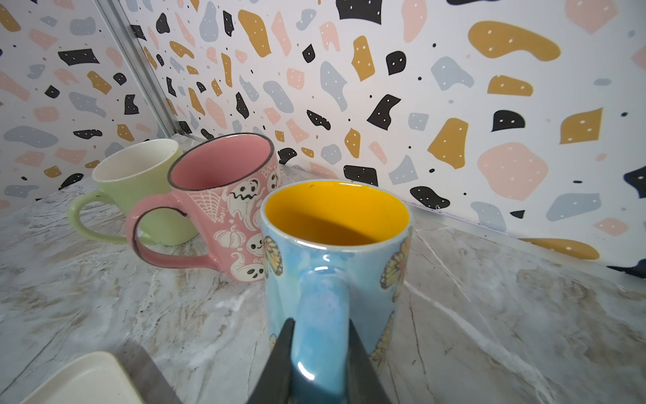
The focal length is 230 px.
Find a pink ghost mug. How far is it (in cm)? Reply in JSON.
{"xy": [224, 195], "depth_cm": 16.3}
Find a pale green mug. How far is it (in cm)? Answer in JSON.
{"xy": [140, 175], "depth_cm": 21.7}
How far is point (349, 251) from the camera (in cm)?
9.1
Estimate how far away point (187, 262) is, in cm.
20.0
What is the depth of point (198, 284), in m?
0.242
